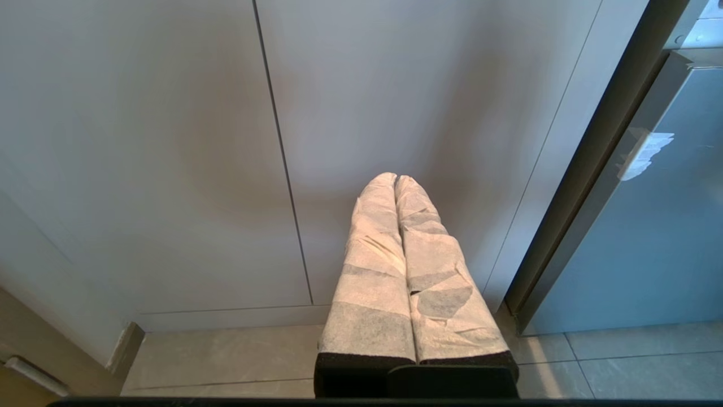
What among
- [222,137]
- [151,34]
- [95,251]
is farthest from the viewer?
[95,251]

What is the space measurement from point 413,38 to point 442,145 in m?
0.192

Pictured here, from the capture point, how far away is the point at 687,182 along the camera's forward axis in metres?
0.621

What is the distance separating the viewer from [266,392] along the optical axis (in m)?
0.909

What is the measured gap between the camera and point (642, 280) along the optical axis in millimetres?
837

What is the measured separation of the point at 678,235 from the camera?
0.725 meters

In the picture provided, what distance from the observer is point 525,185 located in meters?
0.711

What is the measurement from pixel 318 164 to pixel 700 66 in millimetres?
546

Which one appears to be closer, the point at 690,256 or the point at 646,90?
the point at 646,90

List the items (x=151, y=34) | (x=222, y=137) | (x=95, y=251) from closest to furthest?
1. (x=151, y=34)
2. (x=222, y=137)
3. (x=95, y=251)

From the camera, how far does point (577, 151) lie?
0.718 m

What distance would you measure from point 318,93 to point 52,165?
1.437 feet

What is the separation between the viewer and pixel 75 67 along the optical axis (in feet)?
1.596

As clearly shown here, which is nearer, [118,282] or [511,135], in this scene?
[511,135]

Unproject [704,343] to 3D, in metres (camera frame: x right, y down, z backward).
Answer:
(0.938, 0.377, -0.996)

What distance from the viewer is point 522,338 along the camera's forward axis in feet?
3.331

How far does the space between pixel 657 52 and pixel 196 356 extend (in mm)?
1135

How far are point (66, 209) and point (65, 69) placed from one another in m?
0.279

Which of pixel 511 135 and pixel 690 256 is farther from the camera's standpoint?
pixel 690 256

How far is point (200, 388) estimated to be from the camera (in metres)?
0.914

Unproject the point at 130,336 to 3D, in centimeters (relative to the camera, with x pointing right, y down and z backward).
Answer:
(-57.5, 33.1, -93.0)

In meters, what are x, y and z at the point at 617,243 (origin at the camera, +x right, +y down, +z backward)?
(0.515, 0.076, -0.730)

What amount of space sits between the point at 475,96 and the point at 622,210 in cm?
35.4
